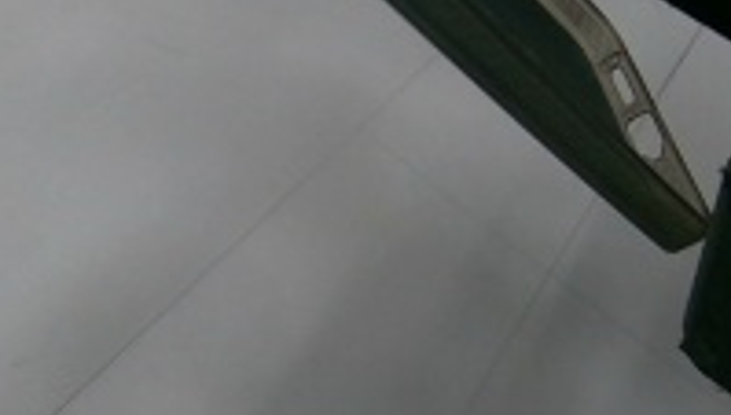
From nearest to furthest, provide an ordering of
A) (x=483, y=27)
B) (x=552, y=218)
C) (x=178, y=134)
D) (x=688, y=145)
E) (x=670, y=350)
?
1. (x=483, y=27)
2. (x=178, y=134)
3. (x=670, y=350)
4. (x=552, y=218)
5. (x=688, y=145)

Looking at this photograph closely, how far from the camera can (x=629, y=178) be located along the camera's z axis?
17.6 cm

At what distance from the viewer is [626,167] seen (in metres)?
0.175

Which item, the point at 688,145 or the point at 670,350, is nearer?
the point at 670,350

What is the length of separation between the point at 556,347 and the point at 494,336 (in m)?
0.025

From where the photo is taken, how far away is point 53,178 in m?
0.252

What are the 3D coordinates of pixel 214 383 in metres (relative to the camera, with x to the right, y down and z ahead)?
(-0.045, 0.052, 0.231)

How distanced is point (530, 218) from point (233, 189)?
0.125m

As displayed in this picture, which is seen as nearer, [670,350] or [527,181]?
[670,350]

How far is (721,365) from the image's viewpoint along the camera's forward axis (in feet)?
0.301

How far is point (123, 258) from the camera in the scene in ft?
0.800

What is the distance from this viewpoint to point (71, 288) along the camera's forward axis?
230mm

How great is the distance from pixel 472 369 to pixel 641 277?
0.101 meters

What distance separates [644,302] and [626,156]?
17.2 cm

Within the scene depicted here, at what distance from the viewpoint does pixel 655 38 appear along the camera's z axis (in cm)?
46.4

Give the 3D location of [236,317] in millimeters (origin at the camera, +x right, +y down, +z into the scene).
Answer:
(-41, 35, 248)

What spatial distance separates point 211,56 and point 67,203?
0.320 feet

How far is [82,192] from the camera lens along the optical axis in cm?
25.3

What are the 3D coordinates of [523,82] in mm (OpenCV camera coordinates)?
(28, -23, 155)

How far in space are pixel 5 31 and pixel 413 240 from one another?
17.0 centimetres

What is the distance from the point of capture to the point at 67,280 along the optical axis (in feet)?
0.759

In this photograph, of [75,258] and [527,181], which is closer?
[75,258]

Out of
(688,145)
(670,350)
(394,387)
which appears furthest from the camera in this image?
(688,145)
